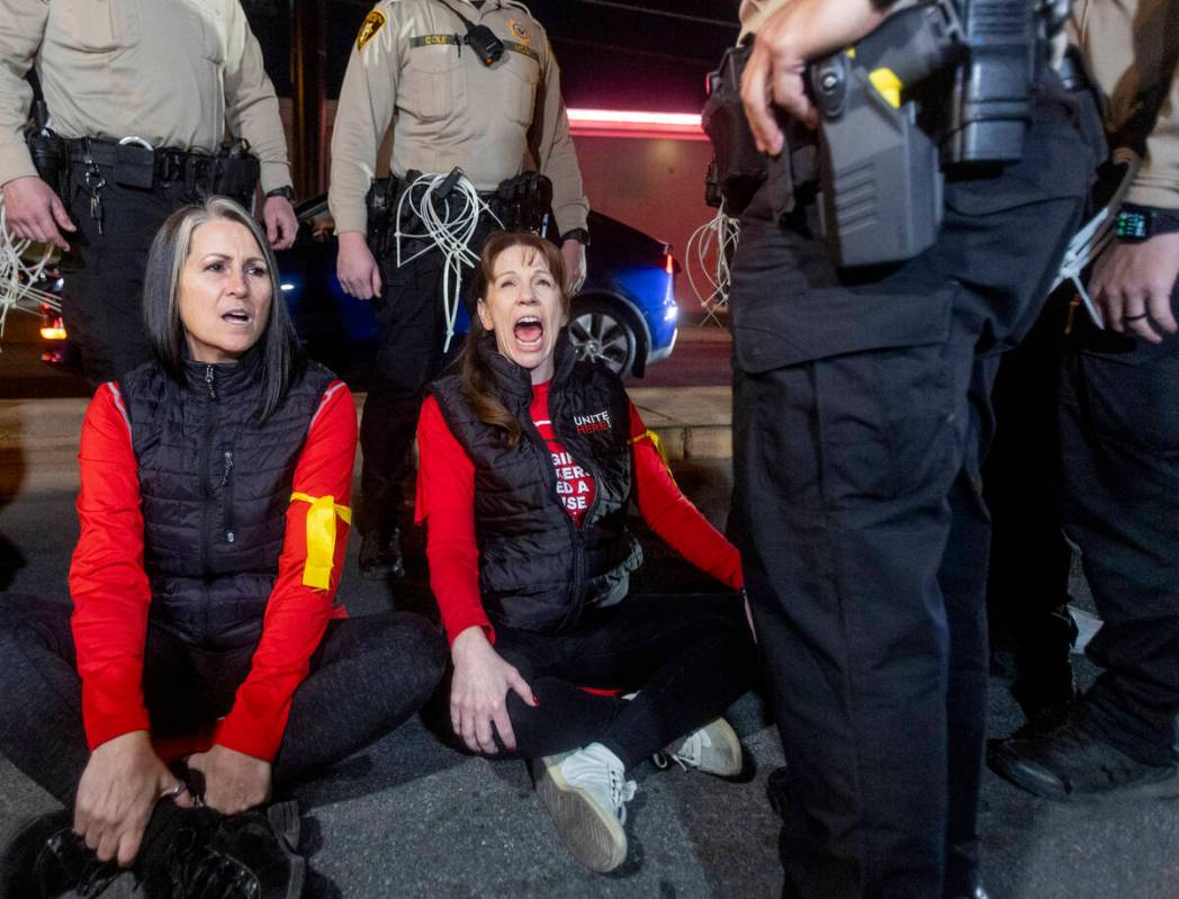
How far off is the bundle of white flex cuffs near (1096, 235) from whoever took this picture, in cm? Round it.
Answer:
142 centimetres.
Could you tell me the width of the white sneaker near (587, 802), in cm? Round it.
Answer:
12 centimetres.
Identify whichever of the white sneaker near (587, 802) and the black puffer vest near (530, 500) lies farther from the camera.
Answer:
The black puffer vest.
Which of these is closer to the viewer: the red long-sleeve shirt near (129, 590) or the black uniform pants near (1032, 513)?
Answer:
The red long-sleeve shirt.
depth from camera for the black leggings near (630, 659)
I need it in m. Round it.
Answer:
1.69 metres.
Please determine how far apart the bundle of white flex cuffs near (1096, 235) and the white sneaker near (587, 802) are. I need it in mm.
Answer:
1006 millimetres.
